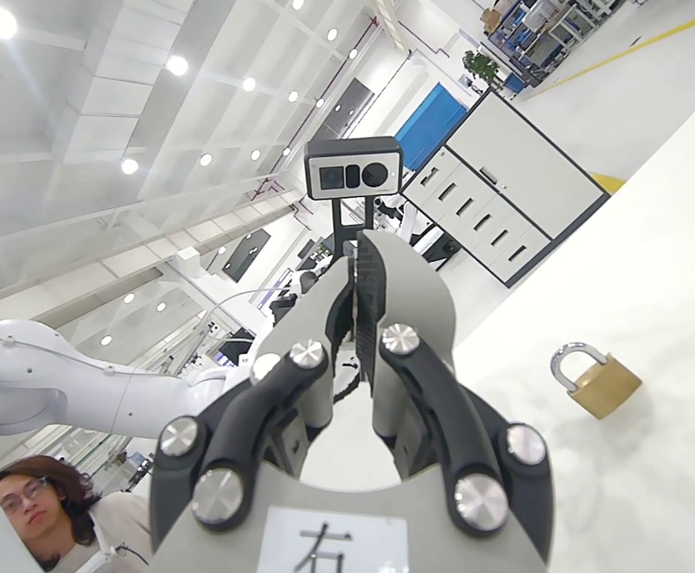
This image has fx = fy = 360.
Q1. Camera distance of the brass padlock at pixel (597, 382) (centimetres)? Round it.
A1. 28 centimetres

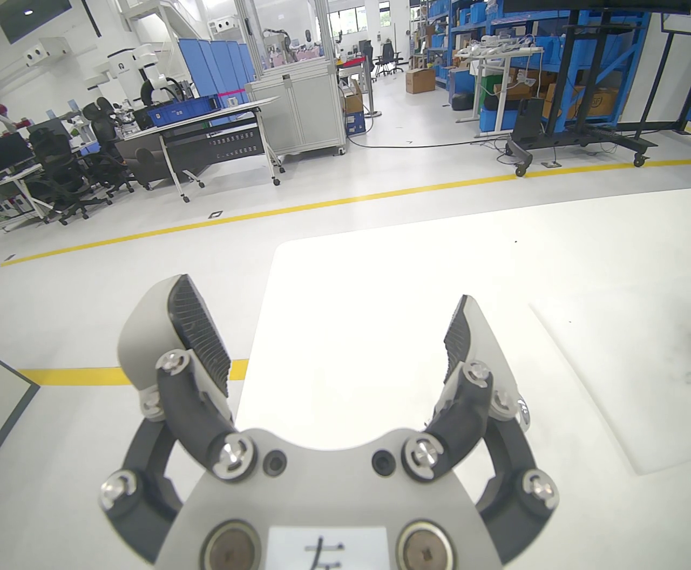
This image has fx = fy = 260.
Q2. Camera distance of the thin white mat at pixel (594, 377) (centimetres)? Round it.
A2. 25 centimetres

